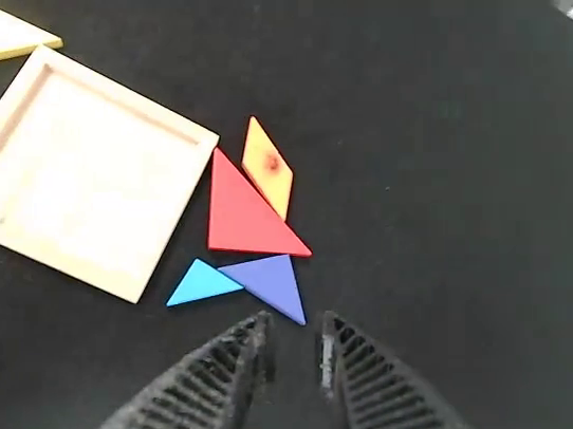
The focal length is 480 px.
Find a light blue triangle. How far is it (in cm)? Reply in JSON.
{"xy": [202, 283], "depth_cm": 29.6}
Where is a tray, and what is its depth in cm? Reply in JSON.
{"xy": [86, 180], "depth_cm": 28.7}
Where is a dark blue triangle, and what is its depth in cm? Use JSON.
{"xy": [269, 281], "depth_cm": 30.9}
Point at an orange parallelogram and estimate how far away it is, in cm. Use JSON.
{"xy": [267, 165], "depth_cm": 32.0}
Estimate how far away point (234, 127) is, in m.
0.320
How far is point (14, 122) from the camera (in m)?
0.280
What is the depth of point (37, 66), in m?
0.288
